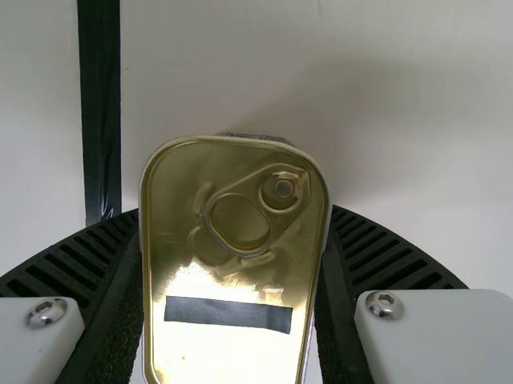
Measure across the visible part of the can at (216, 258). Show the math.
Actual span ≈ 5.3 cm
Edge pixels: (143, 258), (320, 258)
Apparent span = 320 - 143 = 177 px
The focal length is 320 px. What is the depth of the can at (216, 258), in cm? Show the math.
Distance = focal length · actual span / apparent span = 320 · 5.3 / 177 = 9.6 cm
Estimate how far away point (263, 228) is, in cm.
9.2
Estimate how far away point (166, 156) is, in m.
0.09
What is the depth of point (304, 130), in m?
0.14
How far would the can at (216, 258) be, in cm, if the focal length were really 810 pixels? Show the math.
Distance = focal length · actual span / apparent span = 810 · 5.3 / 177 = 24.3 cm
